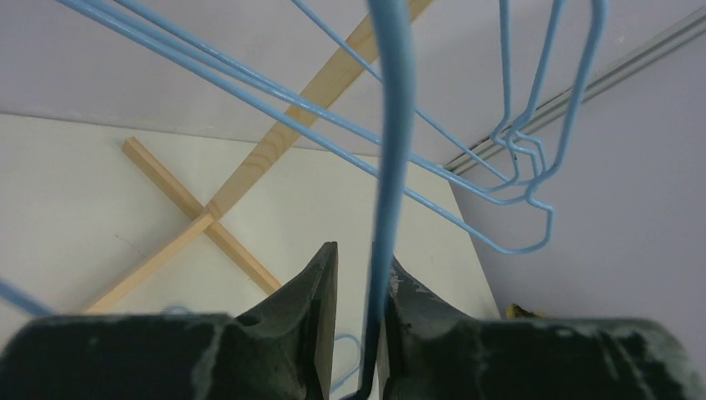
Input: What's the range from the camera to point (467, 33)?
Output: about 49 cm
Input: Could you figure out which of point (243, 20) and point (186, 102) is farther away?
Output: point (186, 102)
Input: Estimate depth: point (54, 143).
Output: about 40 cm
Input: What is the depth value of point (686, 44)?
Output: about 61 cm
